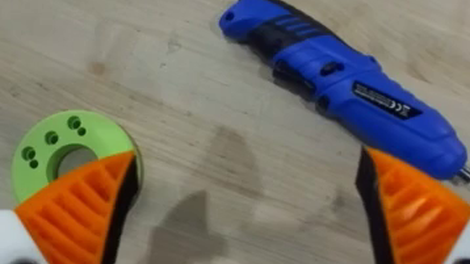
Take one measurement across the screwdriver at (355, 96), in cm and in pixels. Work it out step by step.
True span ~ 4.4 cm
Opposite edges: (338, 122), (378, 64)
Span in pixels = sqrt((378 - 338)**2 + (122 - 64)**2) = 70 px
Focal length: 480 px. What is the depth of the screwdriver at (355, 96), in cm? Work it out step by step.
Depth = focal length * true span / span in pixels = 480 * 4.4 / 70 = 30.2 cm
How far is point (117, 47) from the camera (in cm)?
34.5
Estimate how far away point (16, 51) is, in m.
0.34
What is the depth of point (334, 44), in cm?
30.4
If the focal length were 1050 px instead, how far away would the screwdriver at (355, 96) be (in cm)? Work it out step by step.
Depth = focal length * true span / span in pixels = 1050 * 4.4 / 70 = 66.0 cm
